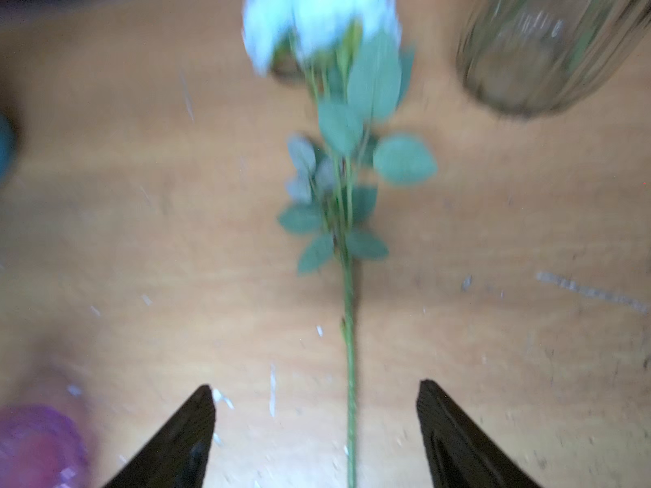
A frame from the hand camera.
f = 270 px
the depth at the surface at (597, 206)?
about 0.204 m

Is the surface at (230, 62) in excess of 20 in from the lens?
no

